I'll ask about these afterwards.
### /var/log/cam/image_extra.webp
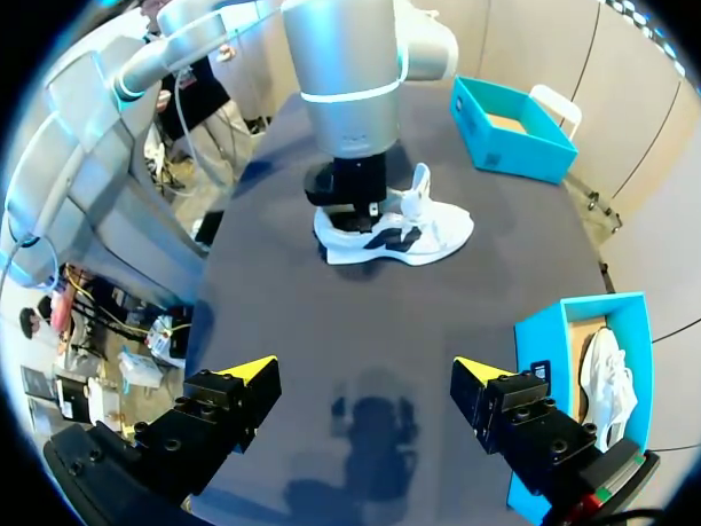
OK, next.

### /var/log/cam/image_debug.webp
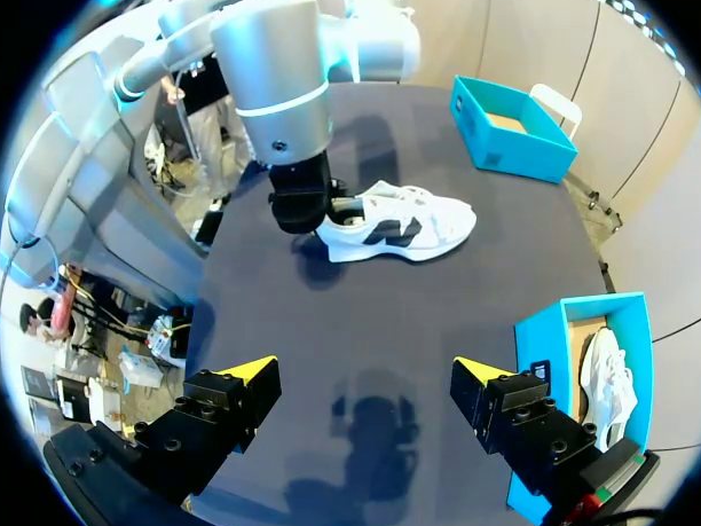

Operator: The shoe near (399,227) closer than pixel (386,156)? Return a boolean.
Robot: true
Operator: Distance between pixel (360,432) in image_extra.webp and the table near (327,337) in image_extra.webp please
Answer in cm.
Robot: around 17.0cm
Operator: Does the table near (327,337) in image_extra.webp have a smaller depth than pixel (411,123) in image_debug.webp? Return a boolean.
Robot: true
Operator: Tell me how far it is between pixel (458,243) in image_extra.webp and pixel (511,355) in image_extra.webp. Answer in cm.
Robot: around 22.9cm
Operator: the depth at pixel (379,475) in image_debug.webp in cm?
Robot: around 27.1cm
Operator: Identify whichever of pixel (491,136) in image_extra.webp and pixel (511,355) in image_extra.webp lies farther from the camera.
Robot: pixel (491,136) in image_extra.webp
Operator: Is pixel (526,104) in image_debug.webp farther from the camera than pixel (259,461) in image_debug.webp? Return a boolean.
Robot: true
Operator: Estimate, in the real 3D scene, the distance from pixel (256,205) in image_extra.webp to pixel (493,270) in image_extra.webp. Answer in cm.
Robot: around 54.8cm
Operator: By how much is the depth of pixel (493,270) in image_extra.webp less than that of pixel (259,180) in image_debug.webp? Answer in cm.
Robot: 18.3cm
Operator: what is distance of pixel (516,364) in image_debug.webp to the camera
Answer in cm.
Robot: around 32.4cm
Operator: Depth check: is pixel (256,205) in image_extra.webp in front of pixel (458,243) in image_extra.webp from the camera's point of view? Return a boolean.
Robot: false
